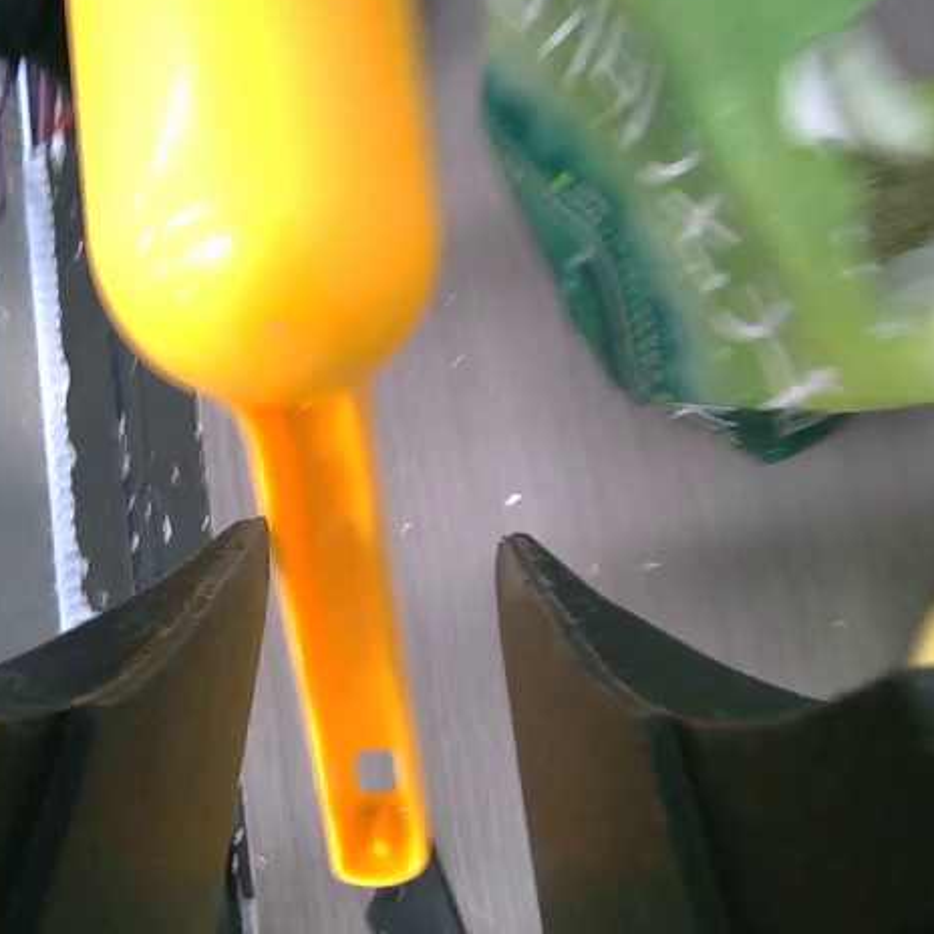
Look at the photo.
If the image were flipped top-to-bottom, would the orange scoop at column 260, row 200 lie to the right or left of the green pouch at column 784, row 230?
left
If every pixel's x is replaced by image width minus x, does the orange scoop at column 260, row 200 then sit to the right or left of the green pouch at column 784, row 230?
right
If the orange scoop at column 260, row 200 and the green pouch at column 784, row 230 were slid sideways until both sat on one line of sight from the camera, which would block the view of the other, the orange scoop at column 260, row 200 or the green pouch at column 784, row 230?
the orange scoop
